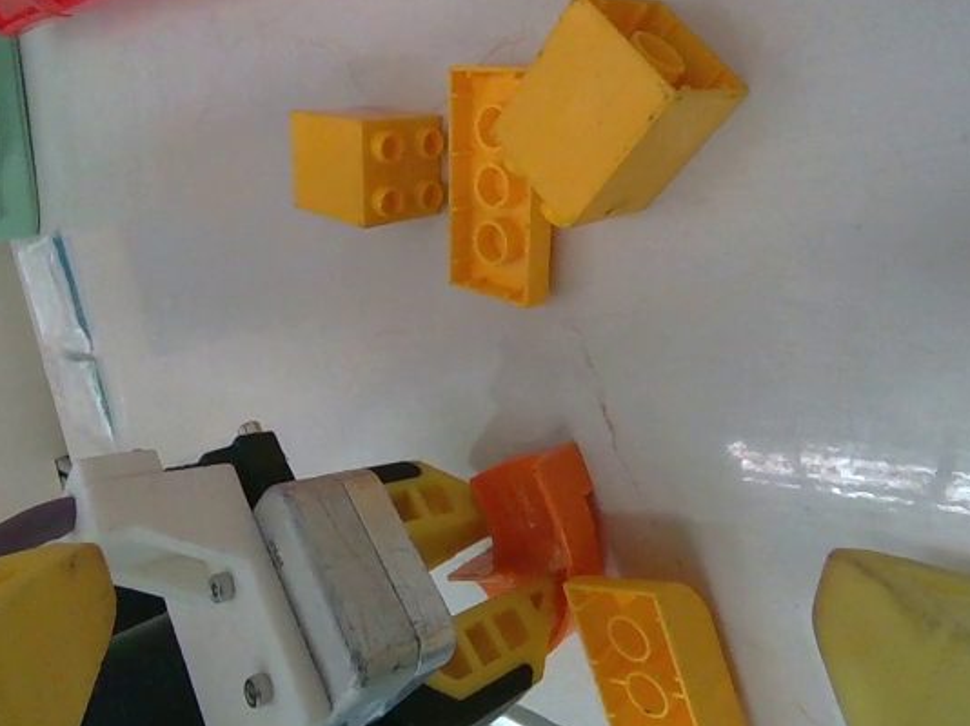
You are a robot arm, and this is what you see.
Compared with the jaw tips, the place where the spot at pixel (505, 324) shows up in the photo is higher.
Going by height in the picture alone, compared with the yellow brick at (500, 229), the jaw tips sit lower.
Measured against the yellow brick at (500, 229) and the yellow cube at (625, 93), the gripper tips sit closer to the yellow cube.
